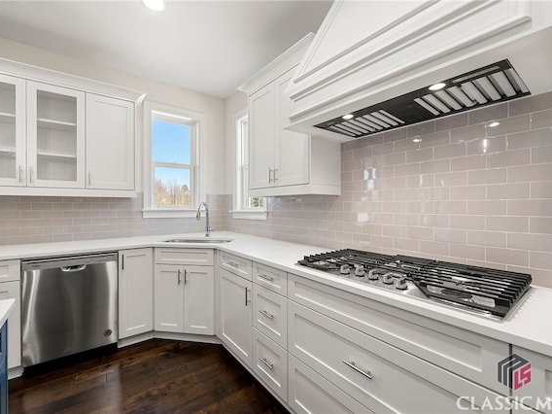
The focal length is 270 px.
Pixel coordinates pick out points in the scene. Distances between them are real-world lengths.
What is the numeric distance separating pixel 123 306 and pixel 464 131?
9.45 feet

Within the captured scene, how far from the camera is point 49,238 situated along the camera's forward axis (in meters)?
2.50

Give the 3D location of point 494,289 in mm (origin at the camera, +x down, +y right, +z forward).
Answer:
(317, 840, 1060)

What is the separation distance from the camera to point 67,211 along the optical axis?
2598 millimetres

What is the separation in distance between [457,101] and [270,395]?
6.96 ft

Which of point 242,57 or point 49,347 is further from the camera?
point 242,57

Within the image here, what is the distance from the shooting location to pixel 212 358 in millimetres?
2269

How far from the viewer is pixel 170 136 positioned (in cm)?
335

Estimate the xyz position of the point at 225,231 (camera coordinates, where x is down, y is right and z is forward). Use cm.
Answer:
(34, -69, 364)

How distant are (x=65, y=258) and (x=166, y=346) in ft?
3.83

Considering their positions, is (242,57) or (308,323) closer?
(308,323)

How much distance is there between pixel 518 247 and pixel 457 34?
1038 mm

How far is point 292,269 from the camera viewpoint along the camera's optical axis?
1.60 meters

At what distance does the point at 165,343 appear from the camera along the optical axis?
2496 millimetres

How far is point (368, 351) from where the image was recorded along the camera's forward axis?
1.21m

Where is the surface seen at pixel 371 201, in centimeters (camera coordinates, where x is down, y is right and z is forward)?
(-4, 70, 198)

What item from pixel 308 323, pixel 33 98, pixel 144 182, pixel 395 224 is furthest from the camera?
pixel 144 182

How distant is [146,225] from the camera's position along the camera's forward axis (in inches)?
121

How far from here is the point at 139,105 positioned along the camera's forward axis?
3000mm

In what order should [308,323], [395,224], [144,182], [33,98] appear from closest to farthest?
[308,323]
[395,224]
[33,98]
[144,182]

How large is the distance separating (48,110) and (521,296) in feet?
11.7

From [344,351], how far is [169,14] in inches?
102

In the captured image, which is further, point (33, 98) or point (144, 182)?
point (144, 182)
